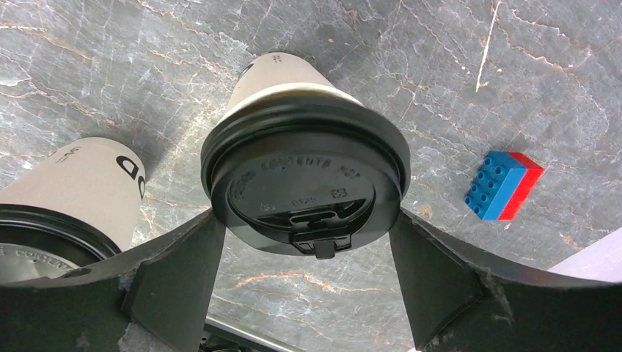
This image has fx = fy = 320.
For the fingertips to be even with the blue-and-red brick, the arm must advance one hundred six millimetres.
The black lid @ <305, 157> lies roughly forty-seven millimetres from the fingertips.
To center on the blue-and-red brick, the arm must translate right.
